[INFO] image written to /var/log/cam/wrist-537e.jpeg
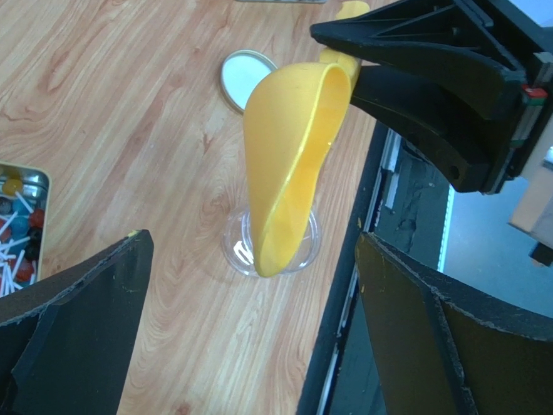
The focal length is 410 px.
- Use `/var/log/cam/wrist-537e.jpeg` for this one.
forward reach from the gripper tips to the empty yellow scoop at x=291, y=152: 4 cm.
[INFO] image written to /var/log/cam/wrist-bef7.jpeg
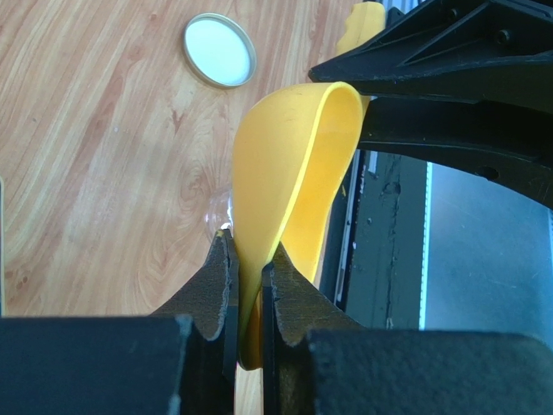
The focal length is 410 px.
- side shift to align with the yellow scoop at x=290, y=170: 1 cm right.
